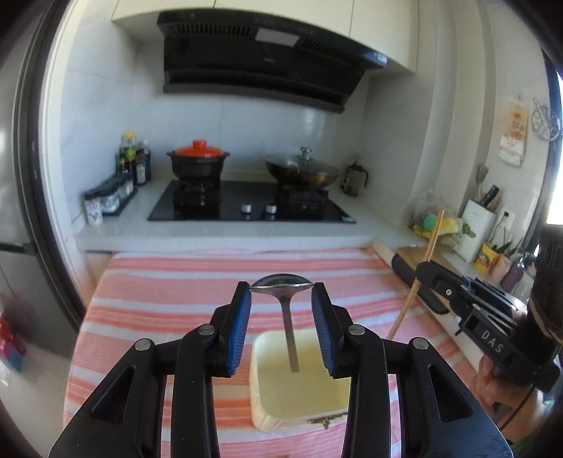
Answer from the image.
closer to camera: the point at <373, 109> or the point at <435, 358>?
point at <435, 358>
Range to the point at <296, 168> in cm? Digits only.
73.5
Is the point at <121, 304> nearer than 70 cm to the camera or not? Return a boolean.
True
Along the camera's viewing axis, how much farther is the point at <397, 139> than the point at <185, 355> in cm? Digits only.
80.1
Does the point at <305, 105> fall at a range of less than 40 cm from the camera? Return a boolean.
False
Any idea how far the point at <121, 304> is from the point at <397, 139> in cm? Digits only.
120.4
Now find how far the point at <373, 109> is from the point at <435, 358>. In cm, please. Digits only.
127.9
